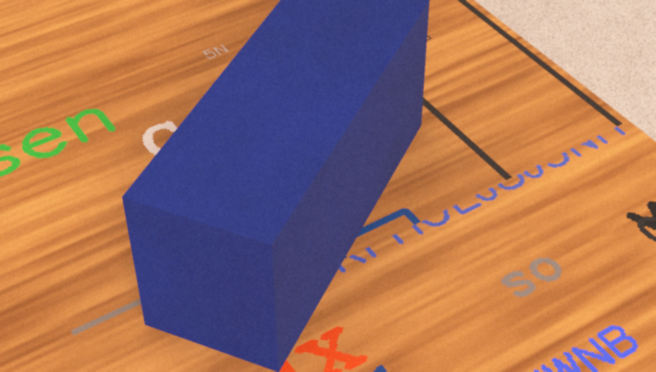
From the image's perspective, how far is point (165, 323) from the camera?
34.2 centimetres

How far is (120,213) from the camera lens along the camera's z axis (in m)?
0.38

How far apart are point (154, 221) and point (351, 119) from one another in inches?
2.52

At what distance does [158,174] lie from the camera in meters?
0.32

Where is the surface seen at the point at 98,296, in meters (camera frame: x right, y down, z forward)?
(-0.070, 0.034, 0.355)

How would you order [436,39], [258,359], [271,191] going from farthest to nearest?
[436,39], [258,359], [271,191]

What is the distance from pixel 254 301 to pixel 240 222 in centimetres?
2.6

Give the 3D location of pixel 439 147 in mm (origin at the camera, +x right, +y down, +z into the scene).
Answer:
(39, -13, 404)

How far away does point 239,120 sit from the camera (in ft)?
1.09

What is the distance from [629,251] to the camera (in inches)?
14.48

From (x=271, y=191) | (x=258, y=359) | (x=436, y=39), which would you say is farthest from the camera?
(x=436, y=39)

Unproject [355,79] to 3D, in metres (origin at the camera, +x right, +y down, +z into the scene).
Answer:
(0.008, -0.032, 0.346)

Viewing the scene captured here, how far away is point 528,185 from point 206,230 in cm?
13.1

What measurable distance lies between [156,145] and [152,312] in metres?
0.08

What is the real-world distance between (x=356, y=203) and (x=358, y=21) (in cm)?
5.8

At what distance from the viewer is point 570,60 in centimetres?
181.9

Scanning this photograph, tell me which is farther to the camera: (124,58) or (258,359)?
(124,58)

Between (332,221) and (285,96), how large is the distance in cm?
3.9

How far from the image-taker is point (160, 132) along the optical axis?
0.41 m

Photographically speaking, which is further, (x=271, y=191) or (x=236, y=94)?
(x=236, y=94)

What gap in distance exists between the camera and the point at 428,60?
43.9 centimetres

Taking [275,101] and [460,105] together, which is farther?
[460,105]

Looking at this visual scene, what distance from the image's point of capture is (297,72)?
34.8cm
